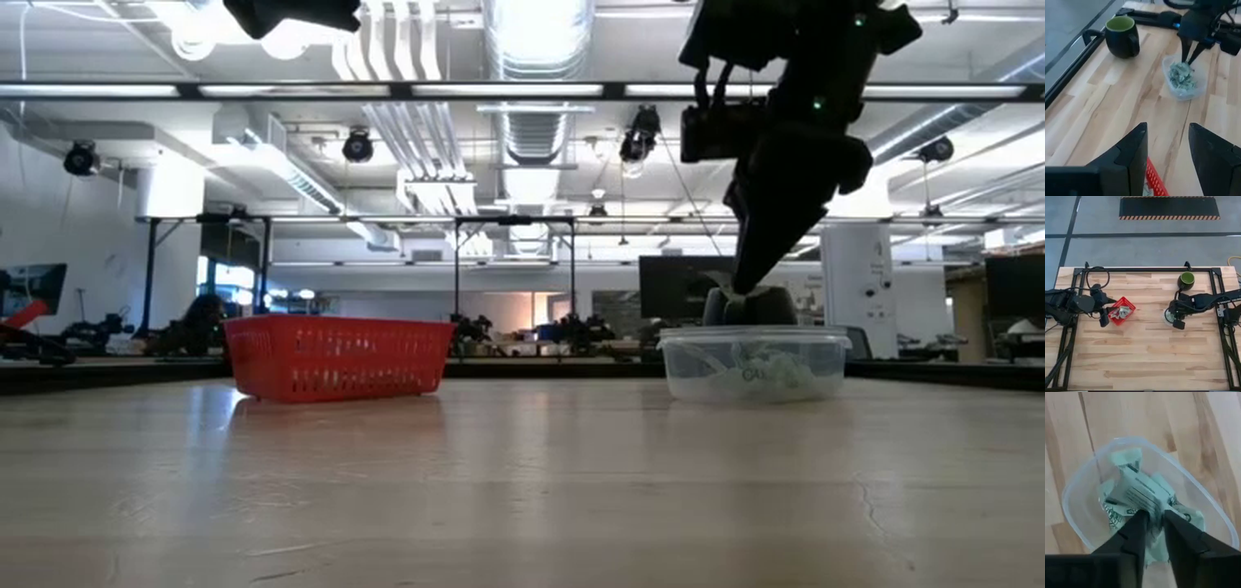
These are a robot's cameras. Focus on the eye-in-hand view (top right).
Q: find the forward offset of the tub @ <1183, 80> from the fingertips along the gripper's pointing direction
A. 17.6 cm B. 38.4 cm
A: B
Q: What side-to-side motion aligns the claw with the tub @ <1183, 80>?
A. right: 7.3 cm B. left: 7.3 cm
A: A
